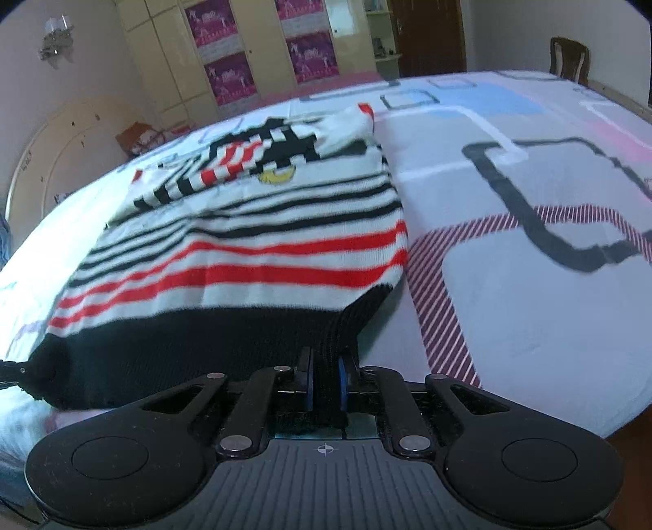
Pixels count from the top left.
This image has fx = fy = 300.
[request] Who is nearer to the camera, pixel column 551, row 332 or pixel column 458, row 420?
[A] pixel column 458, row 420
[B] pixel column 551, row 332
[reply] [A]
[request] For the log: distance between pixel column 458, row 420 and pixel column 551, row 332?
[A] 11.1 inches
[B] 5.7 inches
[reply] [B]
[request] Let me know the depth of pixel column 236, row 442.
[A] 2.2 inches
[B] 4.8 inches
[reply] [A]
[request] How much distance separates the camera from pixel column 312, row 202?
[A] 6.2 inches
[B] 3.3 inches
[C] 11.7 inches
[D] 22.0 inches
[reply] [C]
[request] depth of pixel column 258, row 321
[A] 4.5 inches
[B] 14.1 inches
[C] 8.0 inches
[reply] [C]
[request] Need to know the nearer one: pixel column 237, row 97 or pixel column 341, row 27.
[A] pixel column 237, row 97
[B] pixel column 341, row 27
[reply] [B]
